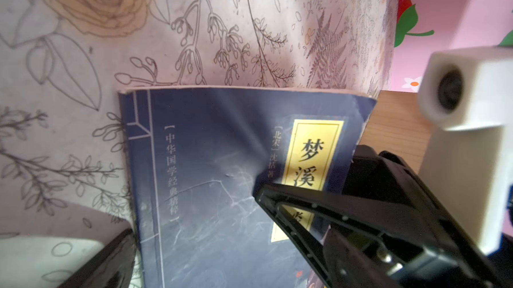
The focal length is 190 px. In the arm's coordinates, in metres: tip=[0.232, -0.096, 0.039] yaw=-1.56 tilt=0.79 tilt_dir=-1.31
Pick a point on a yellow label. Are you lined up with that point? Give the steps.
Yellow label: at (316, 133)
Where the gripper would land if it went straight down: (200, 217)
Gap right in the picture ≈ 0.062 m
Gap up in the picture ≈ 0.040 m
Picture right, in the arm's axes = (cos(yaw), sin(yaw)) = (cos(-1.56), sin(-1.56)) = (0.011, -1.000)
Picture up, in the arm's axes = (-sin(yaw), cos(yaw)) = (1.000, 0.011)
Move = gap right × picture right + gap up × picture up = 0.062 × (0.011, -1.000) + 0.040 × (1.000, 0.011) = (0.041, -0.062) m
Target = tip + move = (0.232, -0.096) + (0.041, -0.062) = (0.273, -0.158) m
Length of the move = √(0.041² + (-0.062)²) = 0.074 m
Lined up (within 0.02 m)? 0.074 ≥ 0.02, so no
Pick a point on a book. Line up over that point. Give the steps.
Book: at (214, 141)
Where the gripper would land if it went straight down: (200, 217)
Gap right in the picture ≈ 0.007 m
Gap up in the picture ≈ 0.042 m
Picture right, in the arm's axes = (cos(yaw), sin(yaw)) = (cos(-1.56), sin(-1.56)) = (0.011, -1.000)
Picture up, in the arm's axes = (-sin(yaw), cos(yaw)) = (1.000, 0.011)
Move = gap right × picture right + gap up × picture up = 0.007 × (0.011, -1.000) + 0.042 × (1.000, 0.011) = (0.042, -0.007) m
Target = tip + move = (0.232, -0.096) + (0.042, -0.007) = (0.274, -0.103) m
Length of the move = √(0.042² + (-0.007)²) = 0.043 m
Lined up before the move (within 0.02 m)? 0.043 ≥ 0.02, so no
